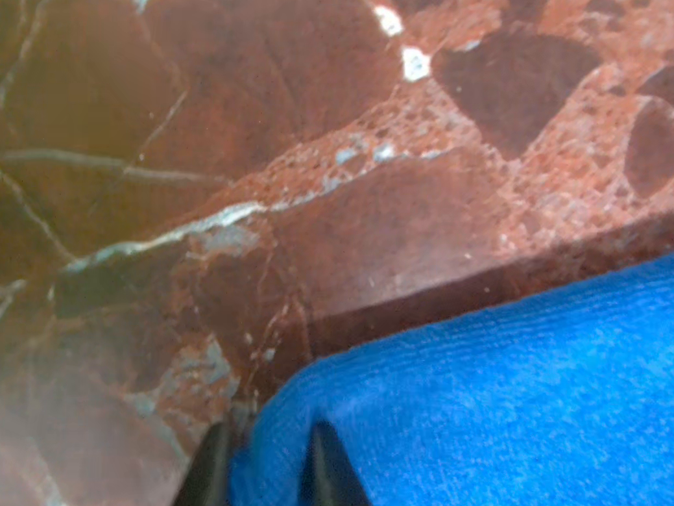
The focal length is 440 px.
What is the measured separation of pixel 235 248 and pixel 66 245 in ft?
0.12

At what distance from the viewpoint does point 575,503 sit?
112 mm

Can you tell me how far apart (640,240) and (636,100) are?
2.8cm

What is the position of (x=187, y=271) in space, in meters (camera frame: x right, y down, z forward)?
(-0.032, 0.003, 0.090)

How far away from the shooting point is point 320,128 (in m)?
0.09

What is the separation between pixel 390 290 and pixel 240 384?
0.124ft

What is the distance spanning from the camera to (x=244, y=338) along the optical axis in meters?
0.10

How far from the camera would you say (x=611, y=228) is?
10.3 cm

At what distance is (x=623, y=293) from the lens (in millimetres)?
100

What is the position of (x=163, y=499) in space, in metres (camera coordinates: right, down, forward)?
(-0.040, 0.052, 0.101)

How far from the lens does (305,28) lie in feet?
0.27

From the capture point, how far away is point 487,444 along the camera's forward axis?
0.10m

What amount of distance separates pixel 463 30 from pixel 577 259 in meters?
0.05

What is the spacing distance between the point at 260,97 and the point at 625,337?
88 millimetres

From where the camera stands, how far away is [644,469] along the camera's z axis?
0.11m

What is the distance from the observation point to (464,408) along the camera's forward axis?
0.10m

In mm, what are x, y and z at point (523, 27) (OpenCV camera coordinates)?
(36, -42, 89)

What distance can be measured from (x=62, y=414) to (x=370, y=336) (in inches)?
2.73
